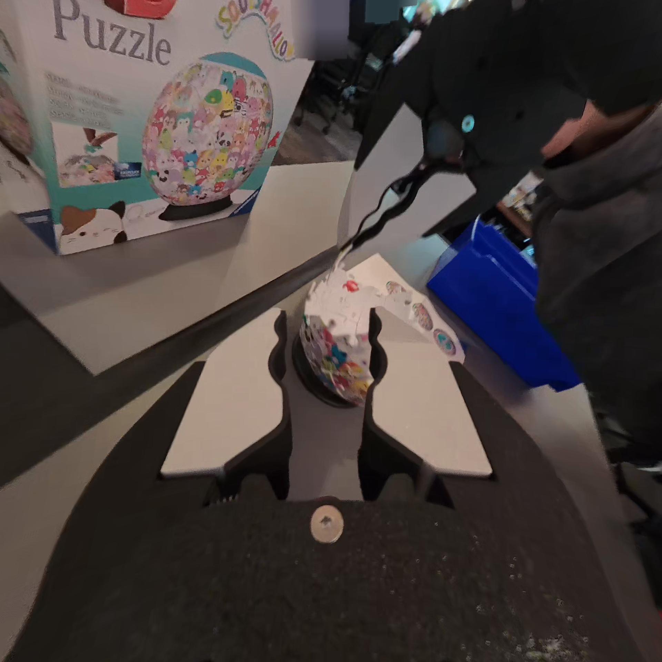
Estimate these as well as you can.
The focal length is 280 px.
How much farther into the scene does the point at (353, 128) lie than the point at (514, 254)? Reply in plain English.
The point at (353, 128) sits deeper in the scene than the point at (514, 254), by 268.7 cm.
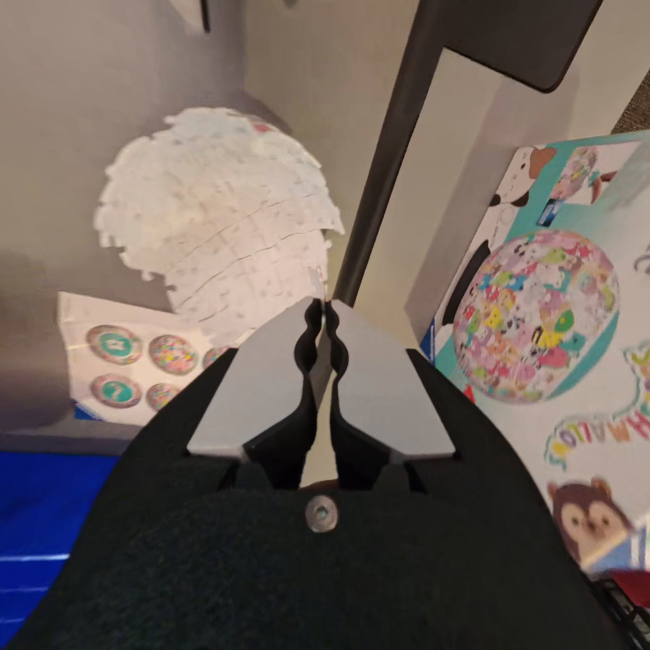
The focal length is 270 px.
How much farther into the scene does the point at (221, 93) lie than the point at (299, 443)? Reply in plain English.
The point at (221, 93) sits deeper in the scene than the point at (299, 443), by 10.9 cm.
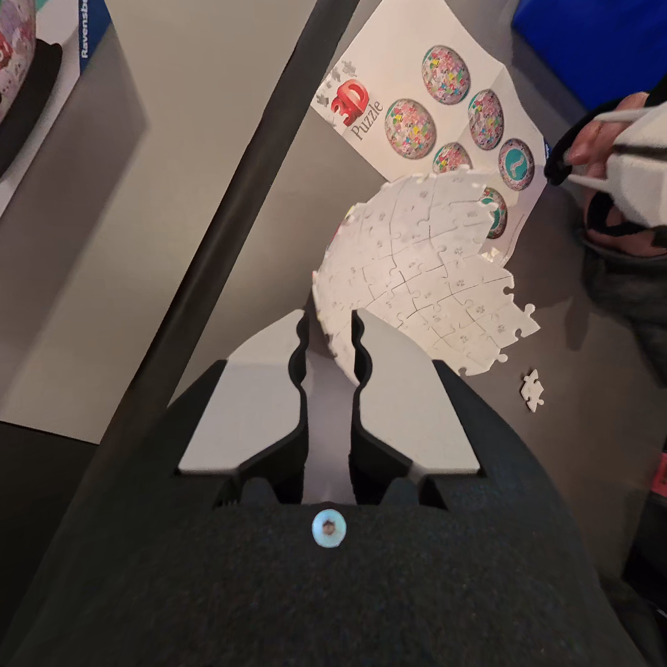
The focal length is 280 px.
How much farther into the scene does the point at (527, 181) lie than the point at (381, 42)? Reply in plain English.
The point at (527, 181) sits deeper in the scene than the point at (381, 42), by 5.7 cm.
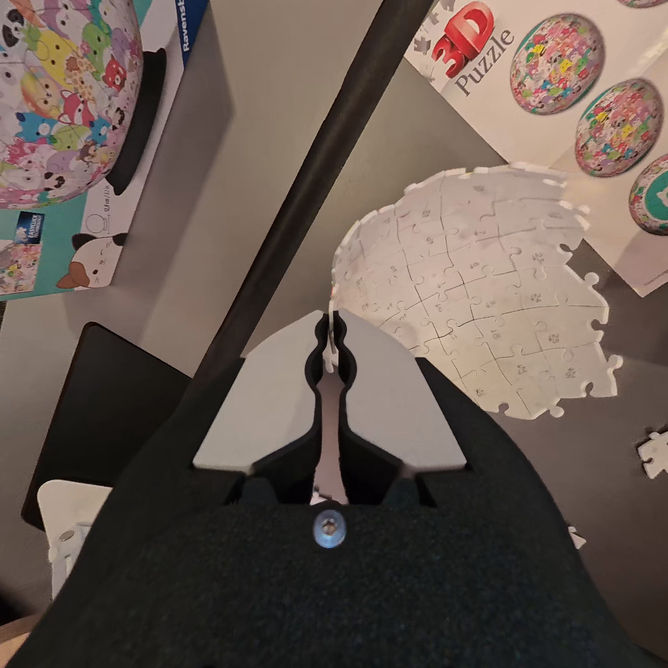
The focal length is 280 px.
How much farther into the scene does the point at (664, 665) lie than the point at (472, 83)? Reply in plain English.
The point at (664, 665) sits deeper in the scene than the point at (472, 83), by 10.7 cm.
